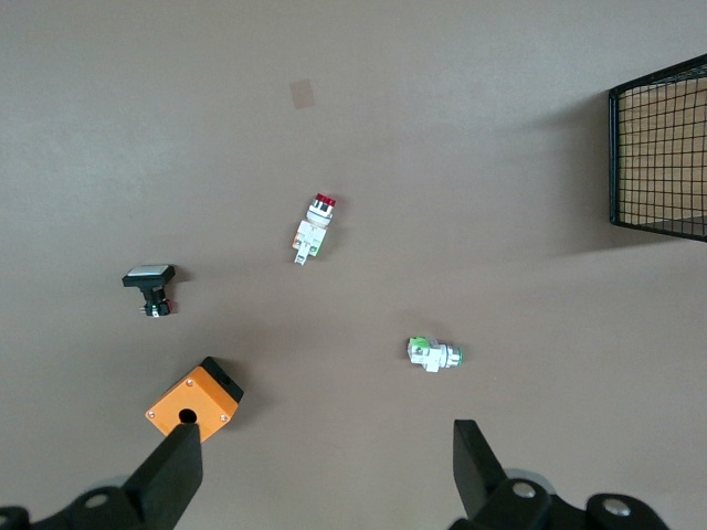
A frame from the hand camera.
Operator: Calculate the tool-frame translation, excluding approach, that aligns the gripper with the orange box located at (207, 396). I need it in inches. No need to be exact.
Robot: left 7 / down 5
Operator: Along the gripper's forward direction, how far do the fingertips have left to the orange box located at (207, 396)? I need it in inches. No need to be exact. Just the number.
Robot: 13
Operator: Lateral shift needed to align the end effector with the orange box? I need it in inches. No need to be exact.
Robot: left 7
